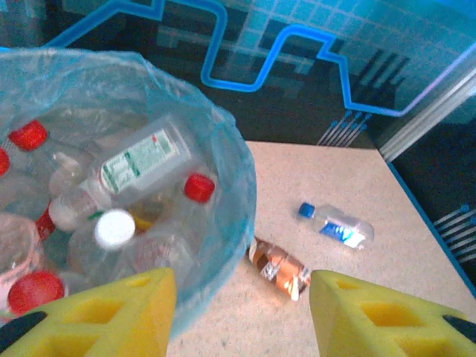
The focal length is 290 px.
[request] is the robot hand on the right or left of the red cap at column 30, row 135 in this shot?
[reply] right
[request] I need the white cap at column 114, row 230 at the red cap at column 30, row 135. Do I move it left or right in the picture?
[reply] left
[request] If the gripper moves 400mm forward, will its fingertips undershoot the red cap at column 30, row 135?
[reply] No
